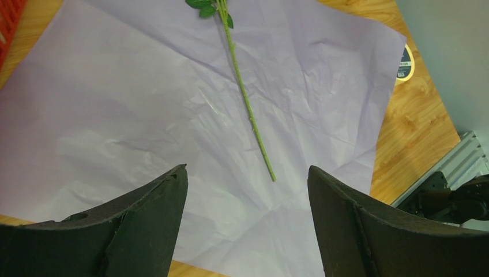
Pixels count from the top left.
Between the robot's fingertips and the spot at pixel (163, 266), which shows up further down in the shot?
the spot at pixel (163, 266)

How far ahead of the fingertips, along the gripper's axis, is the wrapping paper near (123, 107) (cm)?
16.2

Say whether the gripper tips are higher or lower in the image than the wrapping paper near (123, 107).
lower

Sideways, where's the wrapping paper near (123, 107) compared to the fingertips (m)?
left: 0.167

